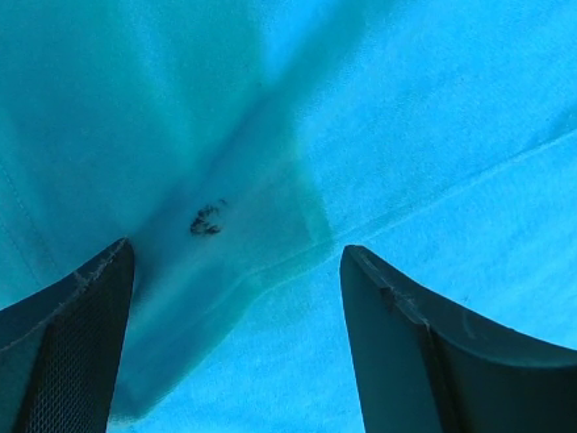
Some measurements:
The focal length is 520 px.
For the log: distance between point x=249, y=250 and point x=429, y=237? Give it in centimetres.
6.5 cm

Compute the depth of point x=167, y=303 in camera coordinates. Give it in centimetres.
16.2 cm

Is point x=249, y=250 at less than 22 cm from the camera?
yes

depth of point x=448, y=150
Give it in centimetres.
17.5 cm

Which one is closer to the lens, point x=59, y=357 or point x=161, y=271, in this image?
point x=59, y=357

